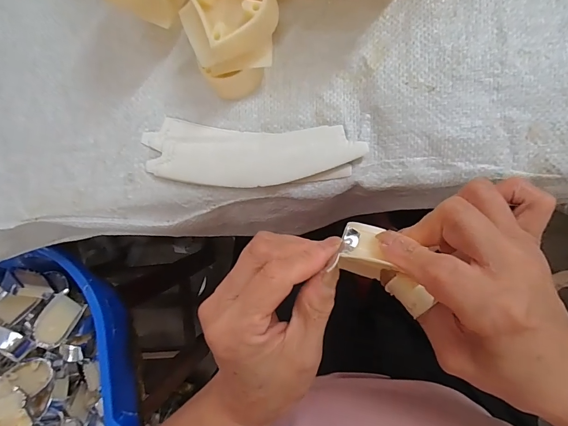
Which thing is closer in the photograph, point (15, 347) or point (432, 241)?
point (432, 241)

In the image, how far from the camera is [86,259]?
1066 mm

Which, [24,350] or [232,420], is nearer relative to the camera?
[232,420]

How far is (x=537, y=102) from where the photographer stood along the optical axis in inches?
8.88

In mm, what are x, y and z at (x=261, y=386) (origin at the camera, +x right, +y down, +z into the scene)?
(-11, 91, 178)

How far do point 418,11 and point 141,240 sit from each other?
96.8cm

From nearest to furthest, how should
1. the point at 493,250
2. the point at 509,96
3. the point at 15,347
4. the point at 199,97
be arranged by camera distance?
the point at 493,250 < the point at 509,96 < the point at 199,97 < the point at 15,347

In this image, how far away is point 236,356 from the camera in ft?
0.546

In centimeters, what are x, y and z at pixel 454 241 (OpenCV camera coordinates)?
(8.7, 1.4, 17.1)

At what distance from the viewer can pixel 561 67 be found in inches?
8.72

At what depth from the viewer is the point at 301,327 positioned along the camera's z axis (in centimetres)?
18.4

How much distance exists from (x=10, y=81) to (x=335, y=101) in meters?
0.290

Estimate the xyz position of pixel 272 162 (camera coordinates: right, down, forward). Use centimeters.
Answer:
(-0.8, -3.8, 25.4)

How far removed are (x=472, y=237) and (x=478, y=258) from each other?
10 mm

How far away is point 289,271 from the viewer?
0.174 metres

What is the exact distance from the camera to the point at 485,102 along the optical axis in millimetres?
231

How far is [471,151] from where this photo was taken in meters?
0.234

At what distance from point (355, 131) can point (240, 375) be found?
18.0 centimetres

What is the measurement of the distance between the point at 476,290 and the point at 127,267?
3.444 feet

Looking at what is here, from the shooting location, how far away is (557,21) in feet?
0.741

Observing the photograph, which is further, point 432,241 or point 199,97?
point 199,97

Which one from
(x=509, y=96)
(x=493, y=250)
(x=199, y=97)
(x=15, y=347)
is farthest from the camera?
(x=15, y=347)

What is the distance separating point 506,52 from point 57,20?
35.9 centimetres
